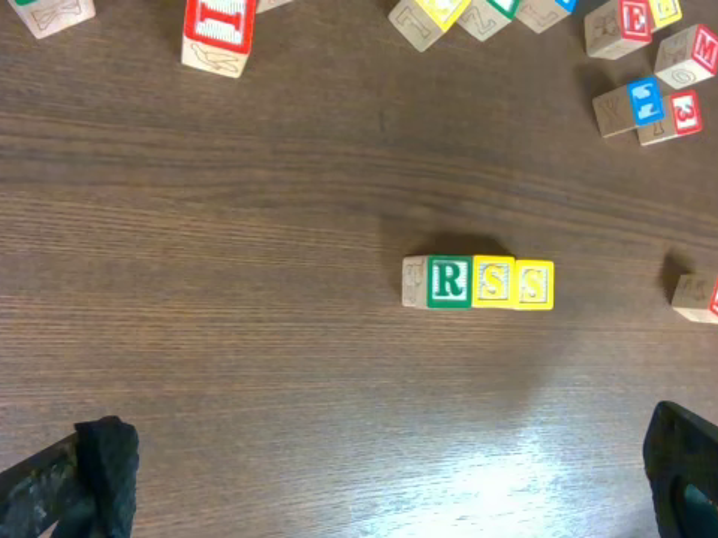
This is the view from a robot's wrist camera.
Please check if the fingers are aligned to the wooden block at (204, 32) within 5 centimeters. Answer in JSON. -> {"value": false}
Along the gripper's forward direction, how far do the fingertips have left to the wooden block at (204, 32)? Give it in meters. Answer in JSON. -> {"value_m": 0.180}
